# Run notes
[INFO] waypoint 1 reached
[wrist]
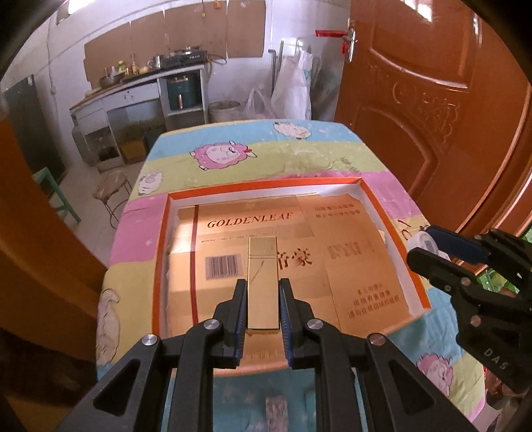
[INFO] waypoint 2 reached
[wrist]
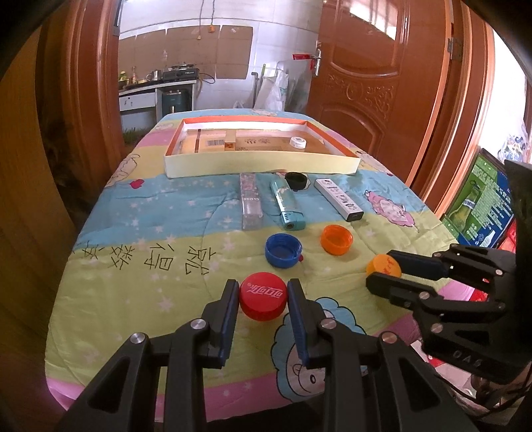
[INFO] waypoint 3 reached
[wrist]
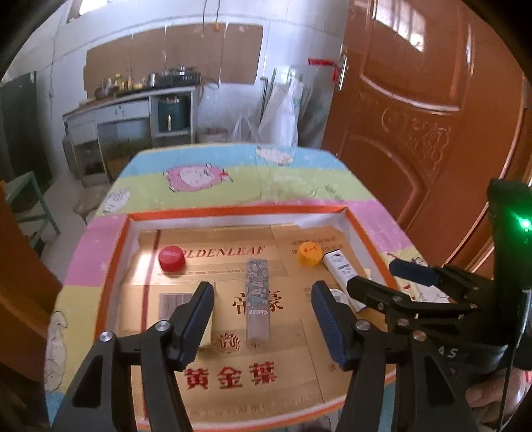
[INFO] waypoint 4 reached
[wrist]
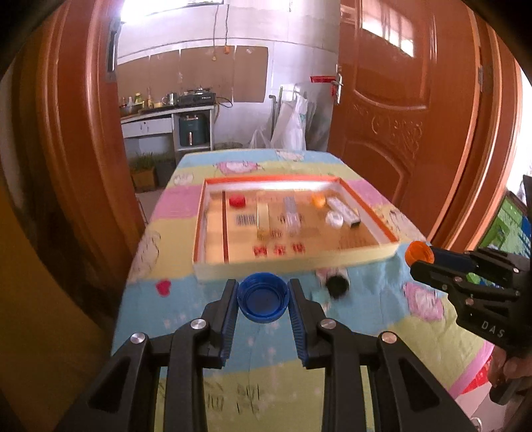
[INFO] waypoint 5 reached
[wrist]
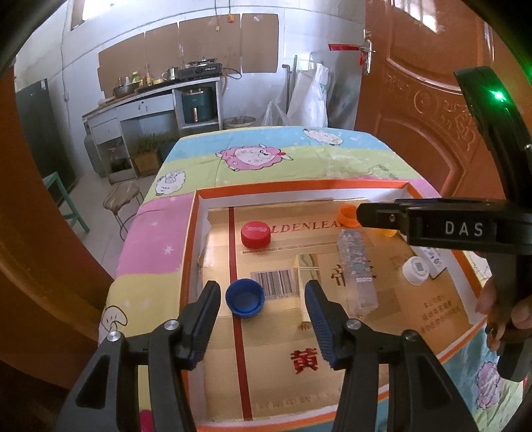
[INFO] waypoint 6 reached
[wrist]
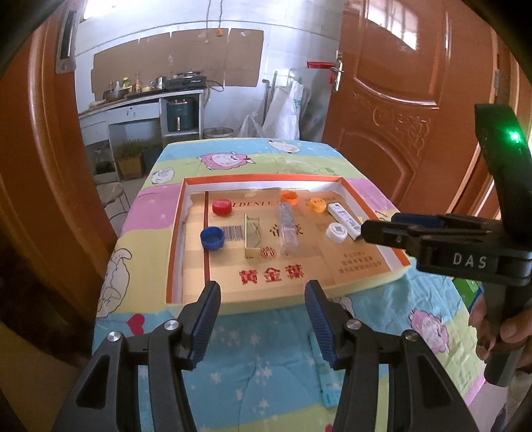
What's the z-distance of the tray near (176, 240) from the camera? 234 mm
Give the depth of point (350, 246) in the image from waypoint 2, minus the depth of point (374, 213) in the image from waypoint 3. -163 mm
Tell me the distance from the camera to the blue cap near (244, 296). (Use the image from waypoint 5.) 153 mm
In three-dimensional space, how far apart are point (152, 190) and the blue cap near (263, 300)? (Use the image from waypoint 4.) 1966 mm
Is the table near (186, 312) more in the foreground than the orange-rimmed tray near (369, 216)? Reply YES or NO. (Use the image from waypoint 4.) YES
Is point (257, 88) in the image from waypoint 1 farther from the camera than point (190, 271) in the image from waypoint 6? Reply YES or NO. YES
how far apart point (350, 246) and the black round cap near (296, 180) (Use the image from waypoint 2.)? 127 mm
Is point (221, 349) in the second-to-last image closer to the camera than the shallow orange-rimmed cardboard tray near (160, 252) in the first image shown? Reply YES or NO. YES
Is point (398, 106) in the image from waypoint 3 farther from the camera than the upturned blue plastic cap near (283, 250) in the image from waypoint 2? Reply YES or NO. YES
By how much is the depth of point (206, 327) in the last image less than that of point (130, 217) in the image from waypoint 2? 96 mm
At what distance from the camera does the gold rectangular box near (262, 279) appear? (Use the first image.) 115 mm
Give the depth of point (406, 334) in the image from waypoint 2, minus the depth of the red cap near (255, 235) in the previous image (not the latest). -72 mm
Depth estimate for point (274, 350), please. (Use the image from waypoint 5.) 135 mm
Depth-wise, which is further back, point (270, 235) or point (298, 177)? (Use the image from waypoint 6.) Point (298, 177)
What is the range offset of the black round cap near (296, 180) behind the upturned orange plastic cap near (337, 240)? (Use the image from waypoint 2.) 80 mm
